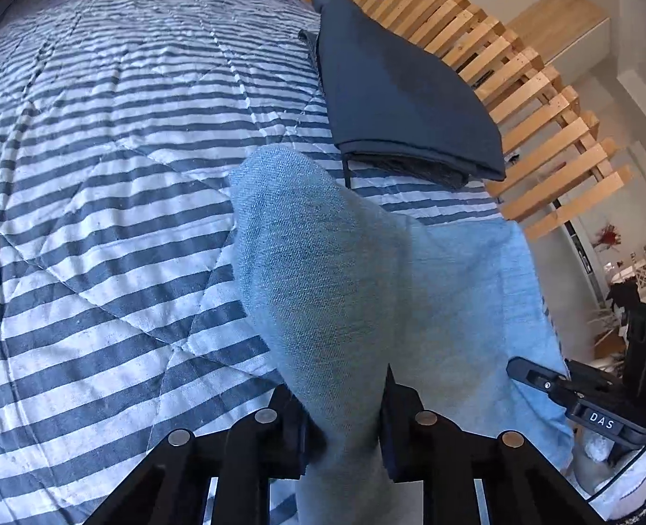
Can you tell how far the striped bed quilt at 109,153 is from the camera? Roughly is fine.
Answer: About 16 cm.
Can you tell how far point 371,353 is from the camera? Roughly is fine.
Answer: About 9 cm.
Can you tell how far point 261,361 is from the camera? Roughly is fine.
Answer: About 16 cm.
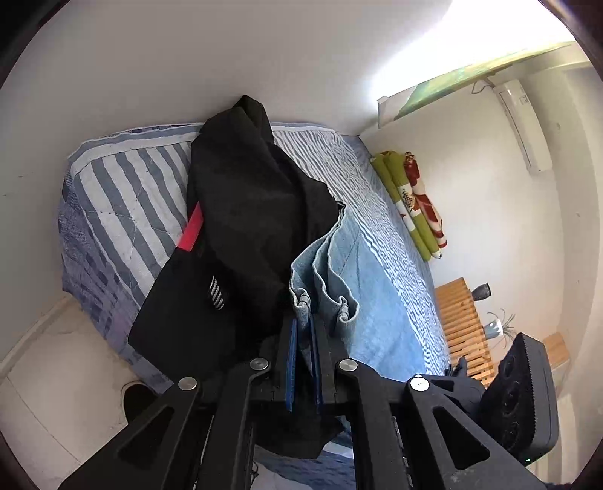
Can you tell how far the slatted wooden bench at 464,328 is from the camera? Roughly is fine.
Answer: About 150 cm.
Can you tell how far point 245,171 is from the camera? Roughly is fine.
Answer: About 18 cm.
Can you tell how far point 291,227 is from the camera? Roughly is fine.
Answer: About 18 cm.
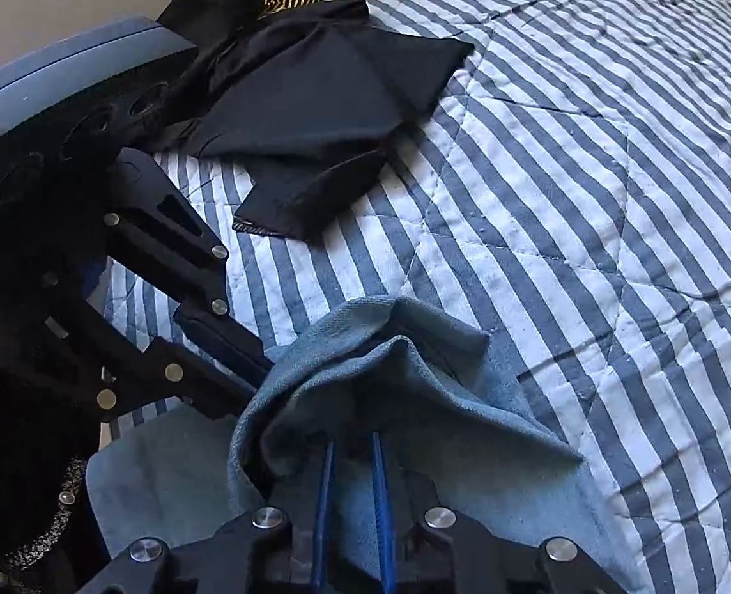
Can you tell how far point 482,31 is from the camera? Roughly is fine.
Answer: About 26 cm.
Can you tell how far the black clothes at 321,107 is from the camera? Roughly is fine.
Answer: About 24 cm.
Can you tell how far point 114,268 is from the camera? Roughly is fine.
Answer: About 29 cm.
